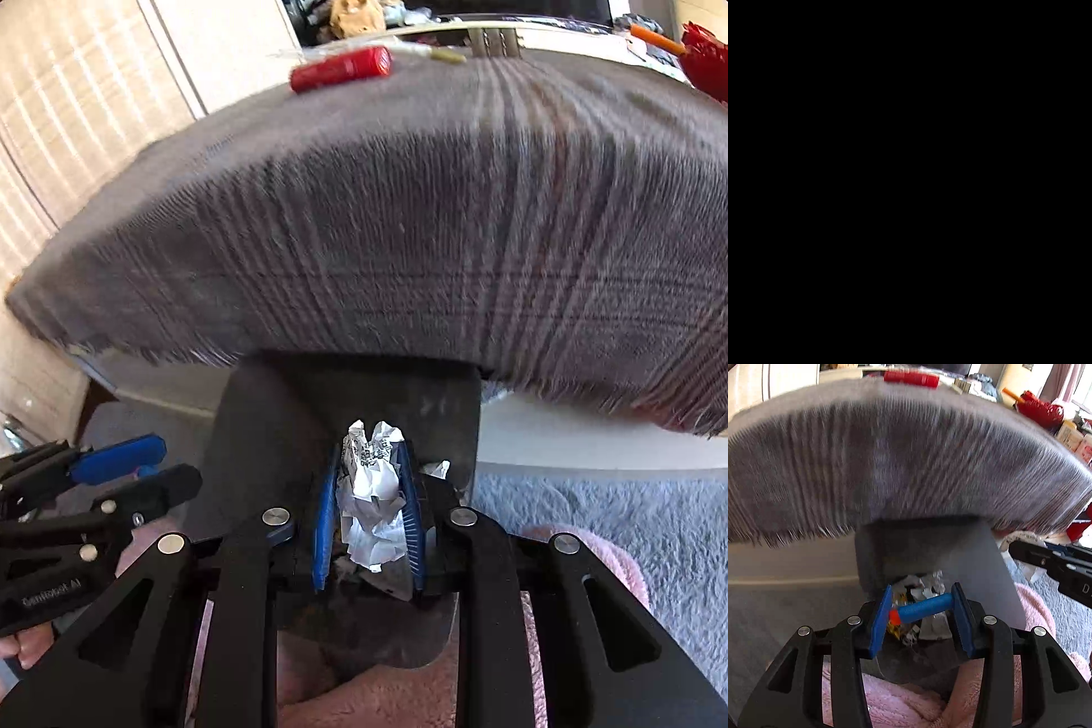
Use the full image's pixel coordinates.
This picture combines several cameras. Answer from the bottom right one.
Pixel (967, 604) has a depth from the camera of 3.4in.
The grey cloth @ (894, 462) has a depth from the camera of 5.2in.
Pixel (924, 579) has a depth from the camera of 14.8in.
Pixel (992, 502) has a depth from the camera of 8.1in.
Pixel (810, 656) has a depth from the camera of 2.0in.
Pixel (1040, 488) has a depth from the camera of 7.4in.
